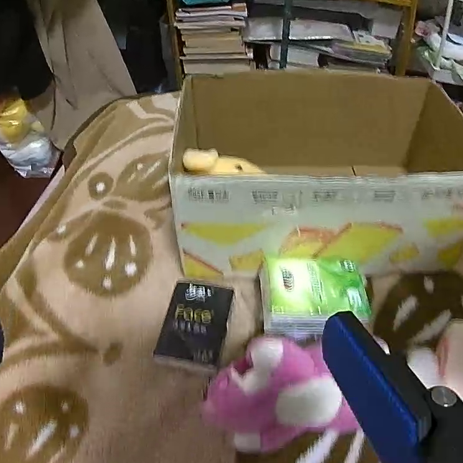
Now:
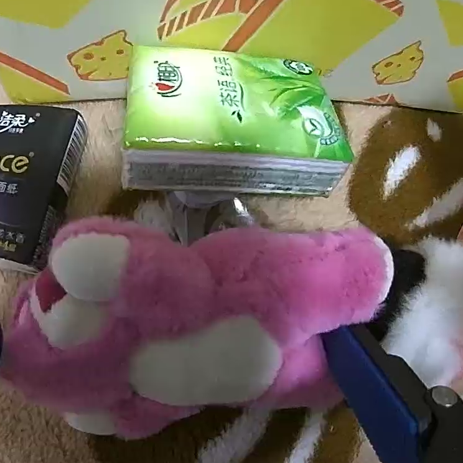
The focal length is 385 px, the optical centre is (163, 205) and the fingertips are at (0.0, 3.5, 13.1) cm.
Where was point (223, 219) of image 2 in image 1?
[315, 341]
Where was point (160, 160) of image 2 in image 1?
[284, 318]
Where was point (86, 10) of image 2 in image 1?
[245, 240]
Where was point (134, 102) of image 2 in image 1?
[273, 292]
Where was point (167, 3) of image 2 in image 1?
[286, 238]
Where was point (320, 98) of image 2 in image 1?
[358, 282]
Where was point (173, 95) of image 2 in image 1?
[290, 288]
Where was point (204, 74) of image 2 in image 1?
[303, 277]
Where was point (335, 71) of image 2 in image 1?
[367, 261]
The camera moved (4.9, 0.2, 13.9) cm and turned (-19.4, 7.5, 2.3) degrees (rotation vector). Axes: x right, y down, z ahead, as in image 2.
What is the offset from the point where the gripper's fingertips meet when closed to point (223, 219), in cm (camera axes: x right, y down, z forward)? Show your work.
Same point in image 1: (315, 341)
Lens distortion: too large to triangulate
Estimated depth ≈ 14.1 cm
Right of the camera = (x - centre x) × depth / focal length = (223 - 163) × 14.1 / 385 = 2.2 cm
Down from the camera = (y - centre y) × depth / focal length = (219 - 205) × 14.1 / 385 = 0.5 cm
Offset = (right, down, depth) - fingertips = (2.2, 0.5, 14.1) - (0.0, 3.5, 13.1) = (2.2, -3.0, 1.0) cm
Between the fingers? no
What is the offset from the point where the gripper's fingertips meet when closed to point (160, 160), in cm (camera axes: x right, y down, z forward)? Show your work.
Same point in image 1: (284, 318)
Lens distortion: too large to triangulate
Estimated depth ≈ 11.2 cm
Right of the camera = (x - centre x) × depth / focal length = (160 - 163) × 11.2 / 385 = -0.1 cm
Down from the camera = (y - centre y) × depth / focal length = (160 - 205) × 11.2 / 385 = -1.3 cm
Offset = (right, down, depth) - fingertips = (-0.1, -1.3, 11.2) - (0.0, 3.5, 13.1) = (-0.1, -4.8, -1.9) cm
Between the fingers? no
